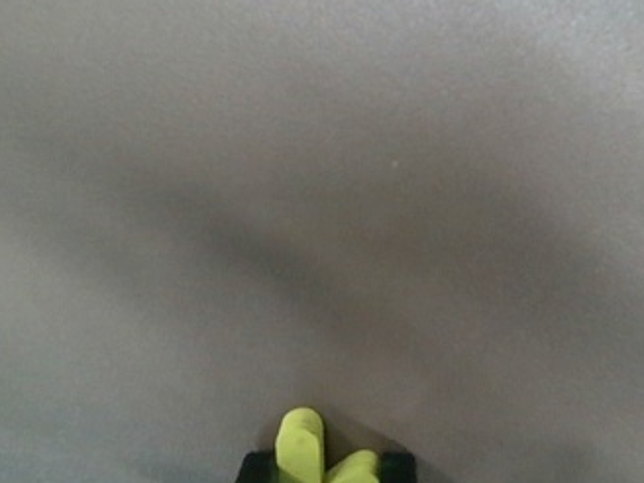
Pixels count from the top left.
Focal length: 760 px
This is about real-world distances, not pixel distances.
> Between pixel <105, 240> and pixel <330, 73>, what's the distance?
Just about 54 mm.
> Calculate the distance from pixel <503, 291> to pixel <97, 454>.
Around 90 mm, point to point.
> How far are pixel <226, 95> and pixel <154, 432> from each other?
Roughly 71 mm in a straight line.
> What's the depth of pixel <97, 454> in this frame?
It's roughly 163 mm from the lens.
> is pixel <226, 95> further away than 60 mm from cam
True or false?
True.
